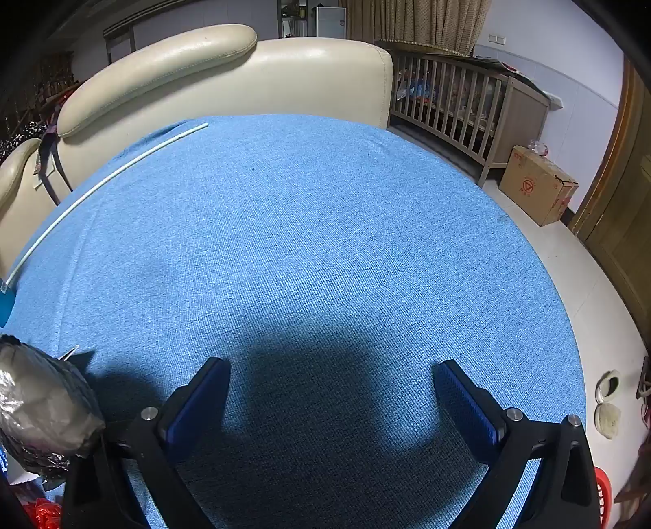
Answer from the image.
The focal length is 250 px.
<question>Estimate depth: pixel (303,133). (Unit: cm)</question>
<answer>It's roughly 32.0 cm from the lens.</answer>
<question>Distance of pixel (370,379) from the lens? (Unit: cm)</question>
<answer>The camera is 11.8 cm from pixel (370,379).</answer>
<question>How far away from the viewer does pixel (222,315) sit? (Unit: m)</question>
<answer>Pixel (222,315) sits about 0.140 m away.</answer>
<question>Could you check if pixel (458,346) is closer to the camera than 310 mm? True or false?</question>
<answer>True.</answer>
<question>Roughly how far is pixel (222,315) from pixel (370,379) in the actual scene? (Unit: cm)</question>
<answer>I'd say 9.2 cm.</answer>
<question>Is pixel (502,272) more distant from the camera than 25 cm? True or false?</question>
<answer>False.</answer>
